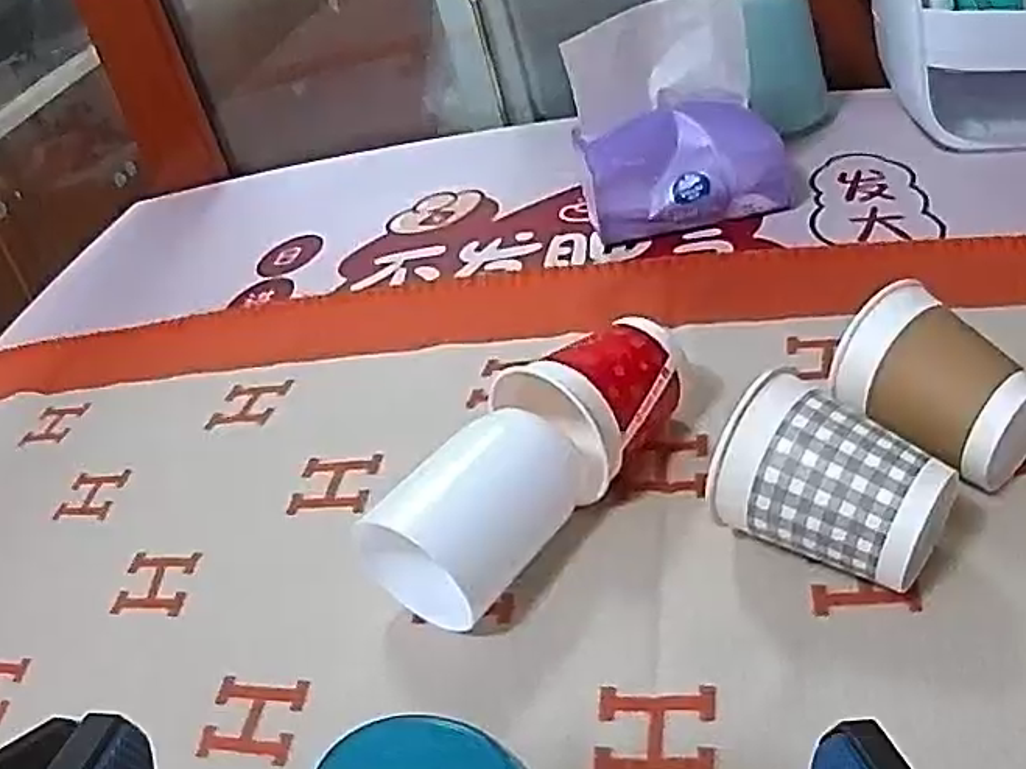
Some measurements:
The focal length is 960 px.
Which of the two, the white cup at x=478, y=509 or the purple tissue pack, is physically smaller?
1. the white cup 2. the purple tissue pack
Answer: 1.
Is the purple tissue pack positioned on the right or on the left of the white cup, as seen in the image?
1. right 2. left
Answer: 1.
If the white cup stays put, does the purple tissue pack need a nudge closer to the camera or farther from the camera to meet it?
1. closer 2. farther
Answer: 1.
